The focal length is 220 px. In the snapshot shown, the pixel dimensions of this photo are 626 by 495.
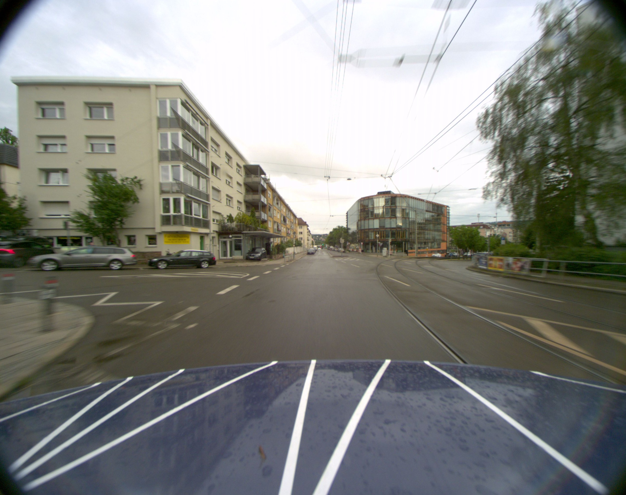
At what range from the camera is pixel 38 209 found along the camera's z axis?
18483 mm

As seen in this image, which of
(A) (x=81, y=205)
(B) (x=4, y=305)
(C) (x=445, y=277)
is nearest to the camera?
(B) (x=4, y=305)

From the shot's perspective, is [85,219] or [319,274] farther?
[85,219]

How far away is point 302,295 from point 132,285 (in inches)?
296

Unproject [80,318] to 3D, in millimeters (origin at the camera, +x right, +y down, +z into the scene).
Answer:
(-5545, 1630, 5221)

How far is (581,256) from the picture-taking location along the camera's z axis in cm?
1110

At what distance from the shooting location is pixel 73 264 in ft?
40.9

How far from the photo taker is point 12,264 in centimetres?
1235

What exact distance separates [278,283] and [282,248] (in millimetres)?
26931

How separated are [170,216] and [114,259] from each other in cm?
631

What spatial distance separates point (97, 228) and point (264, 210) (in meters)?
23.8

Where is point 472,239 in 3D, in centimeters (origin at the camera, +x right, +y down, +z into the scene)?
(3056, -198, 4251)

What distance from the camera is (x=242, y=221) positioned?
2592 centimetres

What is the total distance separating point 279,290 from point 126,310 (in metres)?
4.51

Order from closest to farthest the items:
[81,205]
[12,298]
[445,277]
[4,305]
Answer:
[4,305]
[12,298]
[445,277]
[81,205]

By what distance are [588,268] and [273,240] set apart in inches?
1582

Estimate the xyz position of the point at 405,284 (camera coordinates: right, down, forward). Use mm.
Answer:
(3748, 1415, 9035)

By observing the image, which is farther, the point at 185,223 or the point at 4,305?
the point at 185,223

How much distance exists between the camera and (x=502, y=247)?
18319 mm

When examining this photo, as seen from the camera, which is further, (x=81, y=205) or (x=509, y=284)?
(x=81, y=205)

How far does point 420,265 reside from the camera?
19.6 m

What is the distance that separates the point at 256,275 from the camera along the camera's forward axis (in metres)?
13.1

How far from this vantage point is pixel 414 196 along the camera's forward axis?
221 feet
